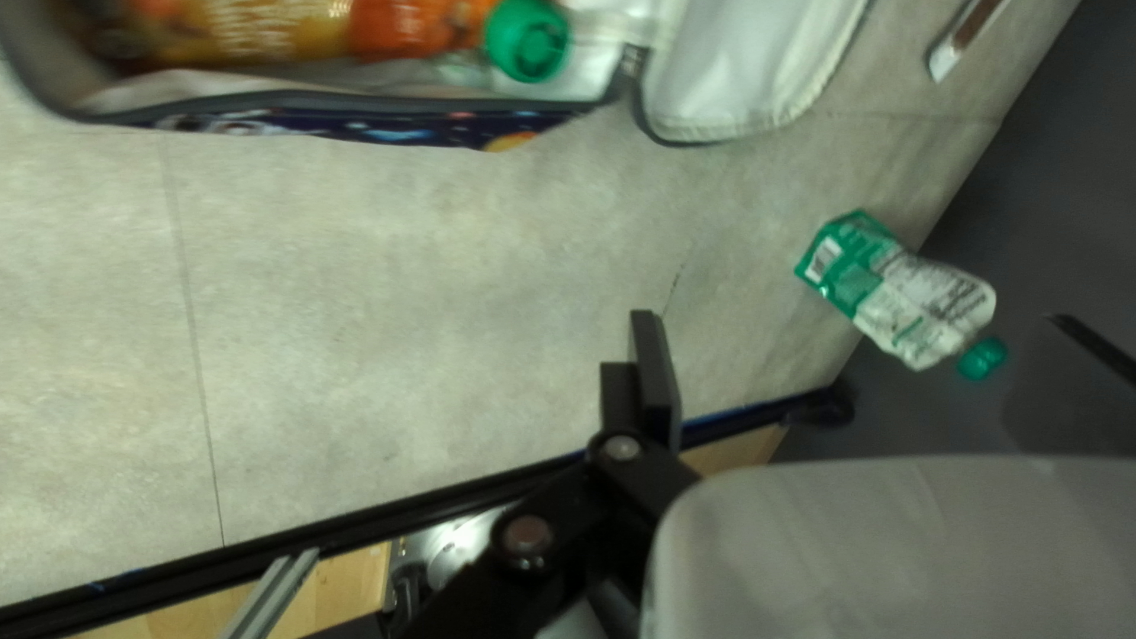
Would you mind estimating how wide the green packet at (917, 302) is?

6.9 cm, roughly.

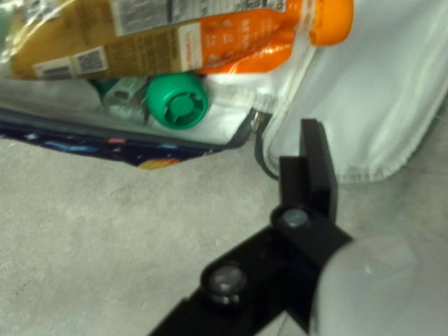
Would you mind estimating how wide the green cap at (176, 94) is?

3.2 cm, roughly.

